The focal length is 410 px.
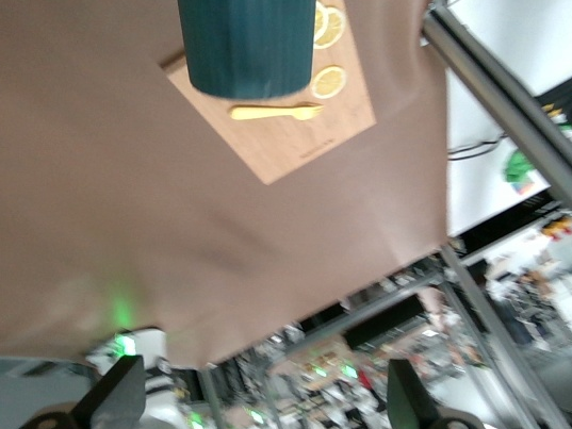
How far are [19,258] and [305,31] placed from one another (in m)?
0.71

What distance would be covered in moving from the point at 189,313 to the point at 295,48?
111.8cm

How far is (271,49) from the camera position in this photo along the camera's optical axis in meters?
0.21

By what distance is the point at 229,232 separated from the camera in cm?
92.9

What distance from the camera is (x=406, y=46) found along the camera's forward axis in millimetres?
646

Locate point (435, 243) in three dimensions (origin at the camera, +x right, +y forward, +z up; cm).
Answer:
(58.8, 161.1, -11.4)

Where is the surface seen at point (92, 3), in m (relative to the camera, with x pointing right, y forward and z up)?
(-0.200, 0.433, 0.218)

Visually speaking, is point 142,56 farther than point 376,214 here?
No

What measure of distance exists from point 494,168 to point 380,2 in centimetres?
85.1

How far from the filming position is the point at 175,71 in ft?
1.70

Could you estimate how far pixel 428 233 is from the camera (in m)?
1.49

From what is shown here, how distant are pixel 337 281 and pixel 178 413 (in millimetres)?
701

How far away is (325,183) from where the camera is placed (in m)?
0.91

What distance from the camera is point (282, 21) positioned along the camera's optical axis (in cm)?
20.7

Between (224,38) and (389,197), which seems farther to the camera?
(389,197)

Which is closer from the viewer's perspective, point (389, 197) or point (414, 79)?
point (414, 79)

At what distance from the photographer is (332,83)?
64.2 cm
